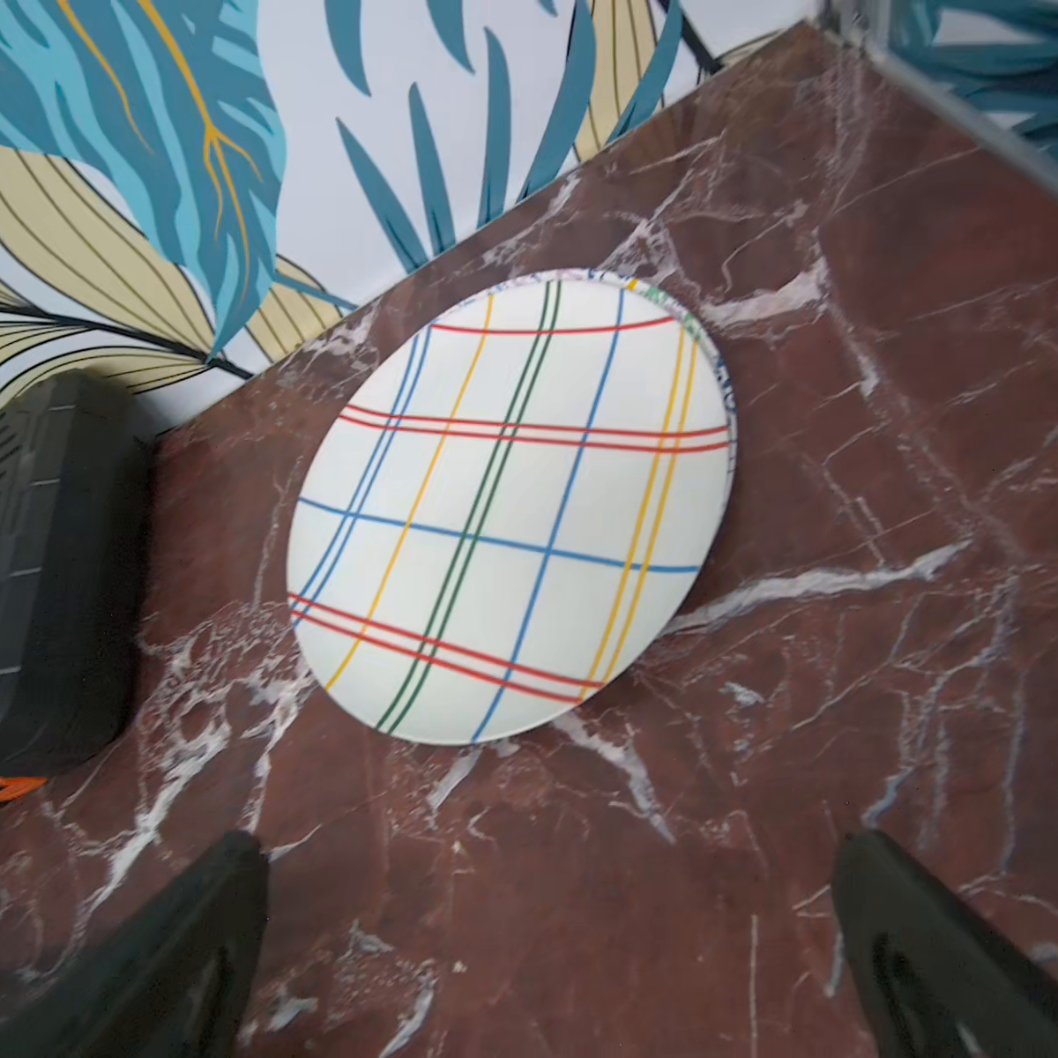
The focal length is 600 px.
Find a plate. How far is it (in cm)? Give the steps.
Pixel: (513, 505)
Endpoints: (362, 722), (660, 290)
Apparent size = √((660 - 362)² + (722 - 290)²) = 525 px
Actual size ≈ 26.1 cm
Depth = focal length · actual size / apparent size = 600 · 26.1 / 525 = 29.8 cm
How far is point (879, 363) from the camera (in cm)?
27.6
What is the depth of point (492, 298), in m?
0.380
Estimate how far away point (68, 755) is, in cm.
34.4
